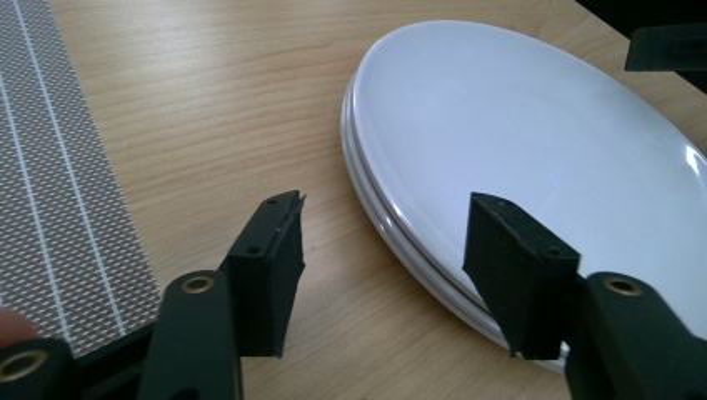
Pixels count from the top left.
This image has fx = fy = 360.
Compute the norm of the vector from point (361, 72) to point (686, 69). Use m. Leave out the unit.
0.190
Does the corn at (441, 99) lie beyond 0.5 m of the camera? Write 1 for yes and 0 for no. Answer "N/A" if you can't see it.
N/A
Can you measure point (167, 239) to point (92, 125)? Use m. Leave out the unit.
0.063
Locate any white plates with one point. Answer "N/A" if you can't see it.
(534, 149)
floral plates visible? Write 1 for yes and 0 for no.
0
